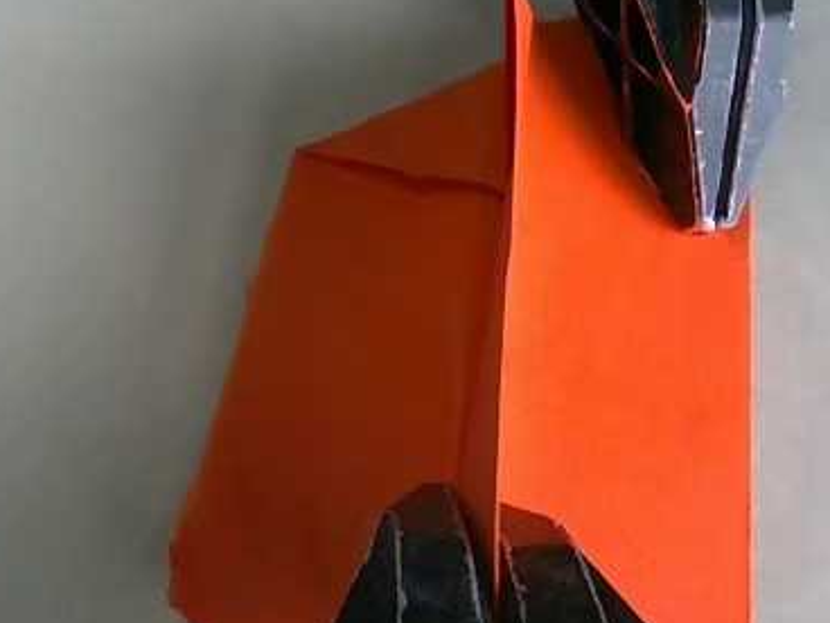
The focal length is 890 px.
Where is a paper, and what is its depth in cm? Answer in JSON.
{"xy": [431, 353], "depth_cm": 12.0}
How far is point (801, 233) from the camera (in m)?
0.15
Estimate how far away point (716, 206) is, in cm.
13.2
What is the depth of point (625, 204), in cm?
13.4
